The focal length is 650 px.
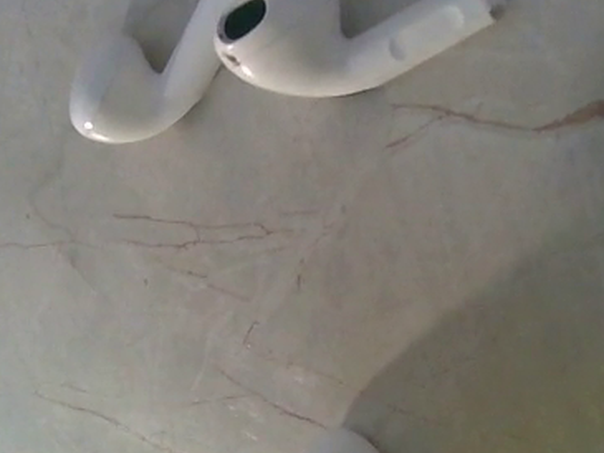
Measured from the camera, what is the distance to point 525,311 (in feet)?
0.266

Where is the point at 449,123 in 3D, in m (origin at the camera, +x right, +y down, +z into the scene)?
(0.018, -0.013, 0.082)

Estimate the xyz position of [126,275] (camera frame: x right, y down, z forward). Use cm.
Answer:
(-3.1, 0.9, 11.4)

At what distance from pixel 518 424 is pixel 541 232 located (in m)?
0.026

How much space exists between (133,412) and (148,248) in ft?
0.110

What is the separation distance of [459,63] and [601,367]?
0.041 meters

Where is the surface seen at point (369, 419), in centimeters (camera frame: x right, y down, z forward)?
(1.0, 2.9, 9.5)

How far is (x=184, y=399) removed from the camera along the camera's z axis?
4.45 inches

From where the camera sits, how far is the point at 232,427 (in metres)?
0.109

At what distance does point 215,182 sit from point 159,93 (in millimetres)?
15

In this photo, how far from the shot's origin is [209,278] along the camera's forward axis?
0.105 m

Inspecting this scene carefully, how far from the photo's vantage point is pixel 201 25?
0.090m

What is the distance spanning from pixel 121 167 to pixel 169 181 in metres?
0.010

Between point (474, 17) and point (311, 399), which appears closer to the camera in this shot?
point (474, 17)

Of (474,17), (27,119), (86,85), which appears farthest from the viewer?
(27,119)

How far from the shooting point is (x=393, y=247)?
0.290 feet

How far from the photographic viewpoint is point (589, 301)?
7.7 centimetres

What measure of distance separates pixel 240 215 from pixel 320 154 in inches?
0.66

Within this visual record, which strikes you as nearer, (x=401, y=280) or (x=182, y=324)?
(x=401, y=280)

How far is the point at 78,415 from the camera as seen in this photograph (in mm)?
128

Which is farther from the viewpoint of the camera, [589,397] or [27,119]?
[27,119]

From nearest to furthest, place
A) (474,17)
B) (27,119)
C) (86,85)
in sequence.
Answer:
(474,17) < (86,85) < (27,119)

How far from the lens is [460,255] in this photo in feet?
0.275
